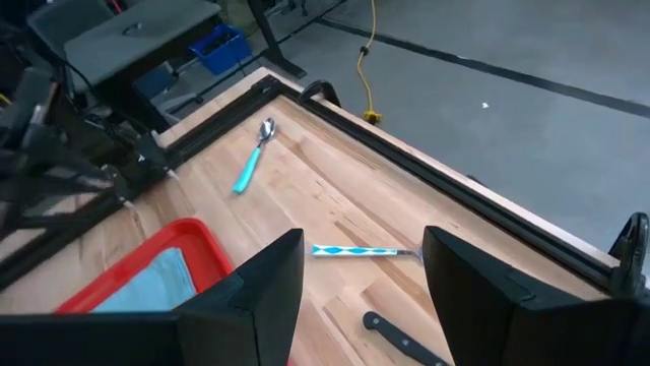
The black-handled knife at (376, 323), left or right of the fingertips, and how much? No need to be exact.
Right: 4 cm
How far does the hand have to reach forward to get level with the black-handled knife at (376, 323)? No need to be exact.
About 21 cm
Determine the vertical component, in the gripper camera image, of the black-handled knife at (376, 323)'s offset from the gripper's pointing line. No need to be exact.
Down: 23 cm
